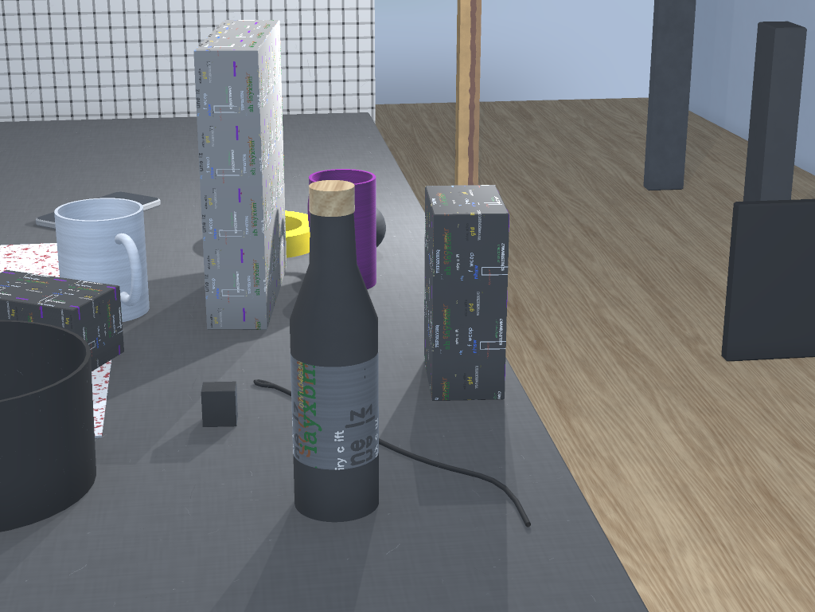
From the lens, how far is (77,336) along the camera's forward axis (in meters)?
1.04

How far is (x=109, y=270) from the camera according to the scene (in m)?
1.32

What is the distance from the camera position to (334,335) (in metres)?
0.93

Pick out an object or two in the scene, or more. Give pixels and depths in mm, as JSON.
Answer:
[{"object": "mug", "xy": [105, 248], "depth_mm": 1317}, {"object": "bottle", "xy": [334, 369], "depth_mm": 933}]

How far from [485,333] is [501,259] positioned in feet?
0.21

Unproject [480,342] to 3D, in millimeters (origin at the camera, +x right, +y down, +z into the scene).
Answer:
(60, 30, 1156)

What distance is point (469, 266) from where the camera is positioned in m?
1.13

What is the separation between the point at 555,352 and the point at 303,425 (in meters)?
2.24

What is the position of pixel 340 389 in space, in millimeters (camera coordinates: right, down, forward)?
(-45, 56, 938)

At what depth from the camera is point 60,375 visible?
1066 millimetres

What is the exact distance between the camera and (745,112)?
5218 mm

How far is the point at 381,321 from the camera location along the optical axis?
4.444 ft

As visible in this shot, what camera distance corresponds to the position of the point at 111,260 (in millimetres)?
1323

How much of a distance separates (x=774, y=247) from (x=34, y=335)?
7.353ft

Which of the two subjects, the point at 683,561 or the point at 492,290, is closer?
the point at 492,290

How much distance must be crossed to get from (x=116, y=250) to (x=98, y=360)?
0.13m

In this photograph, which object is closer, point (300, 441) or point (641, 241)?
point (300, 441)

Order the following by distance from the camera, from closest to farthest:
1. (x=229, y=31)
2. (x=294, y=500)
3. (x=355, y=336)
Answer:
(x=355, y=336)
(x=294, y=500)
(x=229, y=31)
